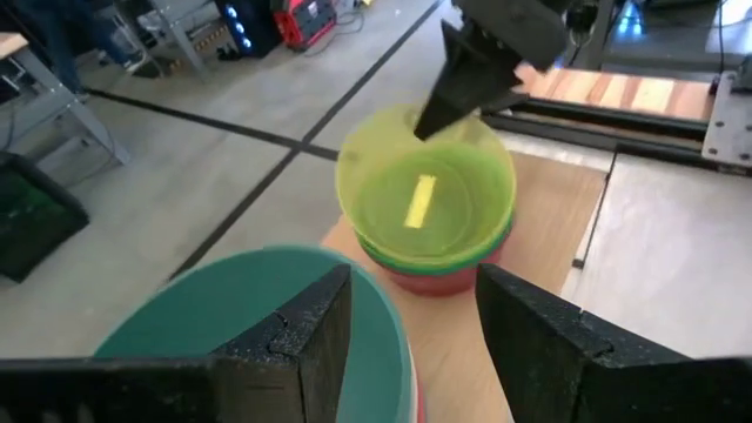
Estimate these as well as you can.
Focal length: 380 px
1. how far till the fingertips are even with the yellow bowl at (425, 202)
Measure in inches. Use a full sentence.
Projected onto the approach axis, the distance from the fingertips to the yellow bowl at (425, 202) comes to 6.2 inches.
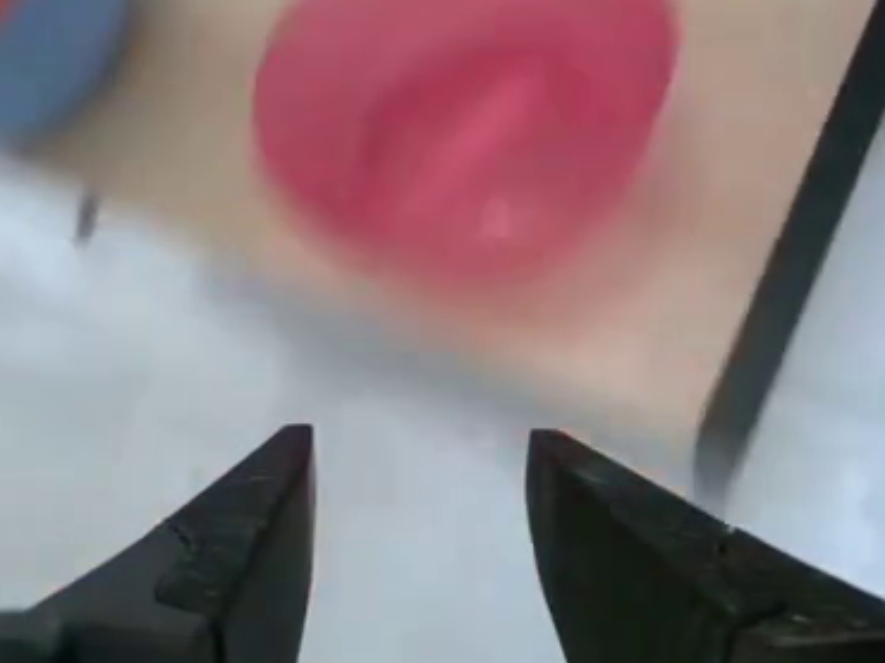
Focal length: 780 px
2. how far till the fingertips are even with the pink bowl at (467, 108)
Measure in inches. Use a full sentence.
Projected onto the approach axis, the distance from the fingertips to the pink bowl at (467, 108) comes to 6.0 inches.
